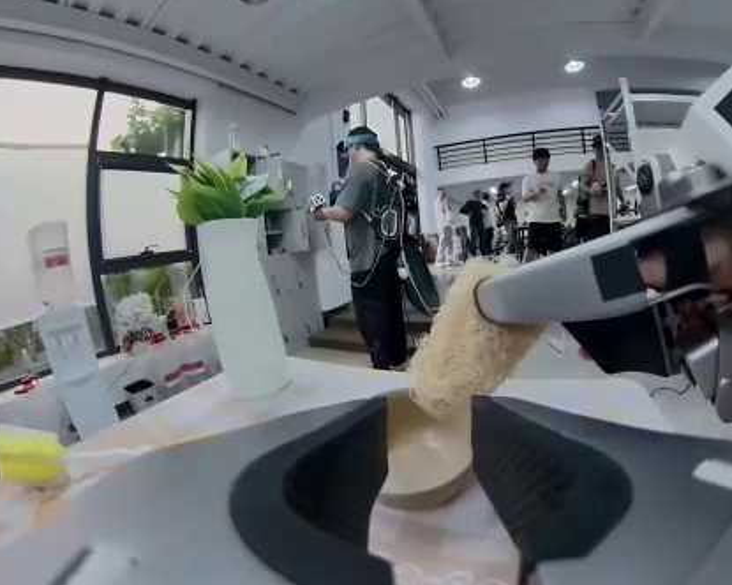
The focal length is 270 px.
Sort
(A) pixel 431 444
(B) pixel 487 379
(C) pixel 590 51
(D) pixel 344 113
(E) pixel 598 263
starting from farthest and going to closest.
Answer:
(D) pixel 344 113
(C) pixel 590 51
(A) pixel 431 444
(B) pixel 487 379
(E) pixel 598 263

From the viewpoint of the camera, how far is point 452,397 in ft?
0.482

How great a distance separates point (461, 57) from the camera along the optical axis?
1913mm

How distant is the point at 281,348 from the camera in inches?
15.67

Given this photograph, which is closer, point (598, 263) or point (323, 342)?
point (598, 263)

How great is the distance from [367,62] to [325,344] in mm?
3056

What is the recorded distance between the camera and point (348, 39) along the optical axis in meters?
1.937

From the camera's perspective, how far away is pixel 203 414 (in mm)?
315

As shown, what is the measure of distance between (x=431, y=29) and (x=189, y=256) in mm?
2976

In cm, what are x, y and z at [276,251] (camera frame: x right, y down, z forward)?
(-86.9, -38.5, 255.4)

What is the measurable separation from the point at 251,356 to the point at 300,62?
3.186m

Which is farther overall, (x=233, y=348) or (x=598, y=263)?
(x=233, y=348)

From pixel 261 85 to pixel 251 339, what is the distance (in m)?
3.313

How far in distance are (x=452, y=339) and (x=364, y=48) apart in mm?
3120

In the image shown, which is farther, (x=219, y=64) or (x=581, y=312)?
(x=219, y=64)

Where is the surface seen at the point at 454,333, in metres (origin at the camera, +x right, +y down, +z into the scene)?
(0.050, 0.025, 0.146)

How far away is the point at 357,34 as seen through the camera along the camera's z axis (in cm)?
186.4

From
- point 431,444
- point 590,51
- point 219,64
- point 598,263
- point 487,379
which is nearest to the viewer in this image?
point 598,263

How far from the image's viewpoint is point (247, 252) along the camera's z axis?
0.362 m

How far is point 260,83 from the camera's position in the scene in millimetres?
2437

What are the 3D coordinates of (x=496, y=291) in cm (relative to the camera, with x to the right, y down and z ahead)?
(6.7, 0.0, 12.5)

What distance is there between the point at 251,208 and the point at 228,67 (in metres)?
2.983

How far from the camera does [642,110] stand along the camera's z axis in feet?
3.257
